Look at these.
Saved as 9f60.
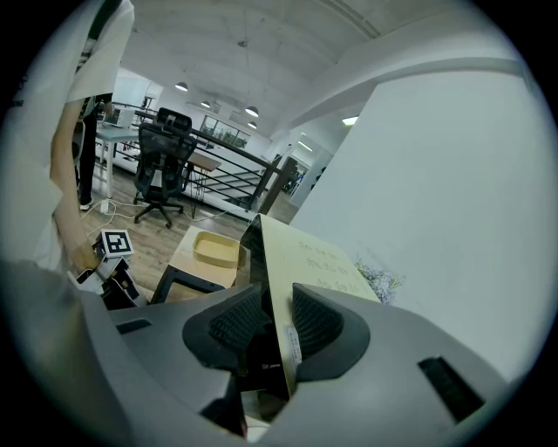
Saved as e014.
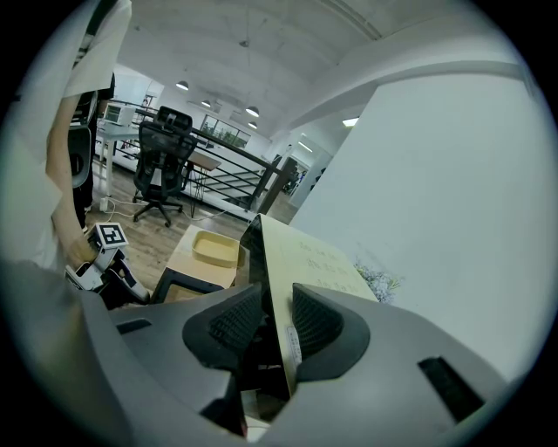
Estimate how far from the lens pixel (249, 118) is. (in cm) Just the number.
394.7
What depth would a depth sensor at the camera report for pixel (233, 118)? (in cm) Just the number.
392.8
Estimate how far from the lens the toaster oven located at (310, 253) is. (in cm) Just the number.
16.7
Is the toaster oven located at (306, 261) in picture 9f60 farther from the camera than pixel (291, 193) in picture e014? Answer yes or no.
no
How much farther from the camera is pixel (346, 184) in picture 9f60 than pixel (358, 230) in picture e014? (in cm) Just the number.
14.7
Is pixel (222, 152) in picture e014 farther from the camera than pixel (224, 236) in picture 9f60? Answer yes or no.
yes
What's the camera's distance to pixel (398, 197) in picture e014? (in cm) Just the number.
39.0
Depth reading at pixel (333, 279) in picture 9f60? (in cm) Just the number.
14.7
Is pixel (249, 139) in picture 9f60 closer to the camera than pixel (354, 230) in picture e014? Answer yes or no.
no
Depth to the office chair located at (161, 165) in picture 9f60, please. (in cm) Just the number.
90.1
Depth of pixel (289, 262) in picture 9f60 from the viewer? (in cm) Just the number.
13.8
